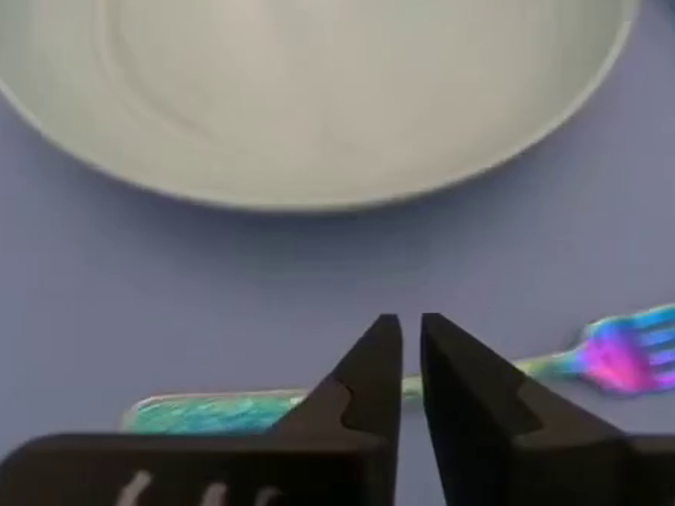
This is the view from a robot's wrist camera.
between the surface at <408, 455> and the surface at <578, 163> which is further from camera

The surface at <578, 163>

Could you estimate how far the surface at <406, 332> is from the camera?

Approx. 15.6cm

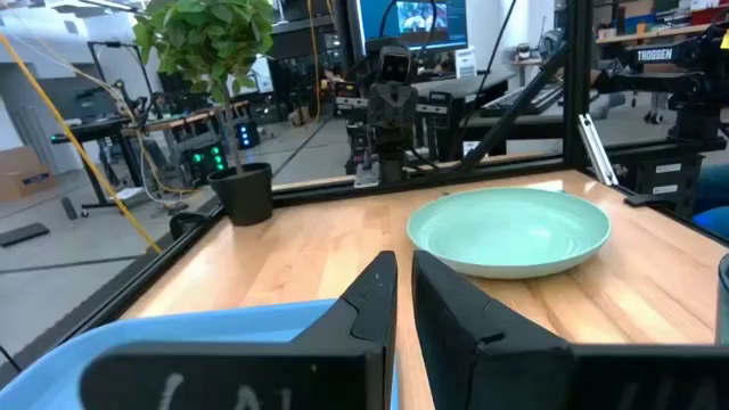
between the surface at <74, 383> and the surface at <575, 75> which is further from camera

The surface at <575, 75>

Could you estimate how far the surface at <244, 66> is from the camera?

Approx. 61.8cm

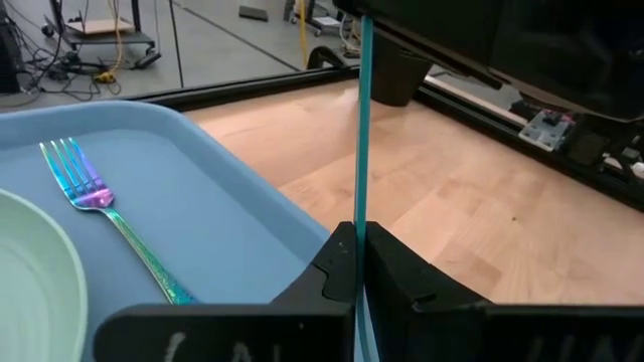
between the surface at <48, 303> and the surface at <67, 32> which is further from camera

The surface at <67, 32>

Could you estimate how far the surface at <269, 219> is from the camera?

Approx. 25.3cm

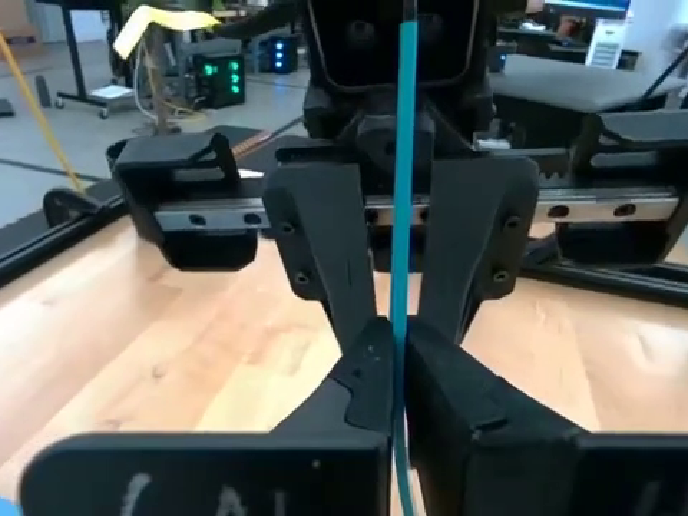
between the surface at <72, 96> and the surface at <366, 297> which is further from camera

The surface at <72, 96>

Could you estimate how far the surface at <435, 495> is from the camera?

Approx. 7.3cm

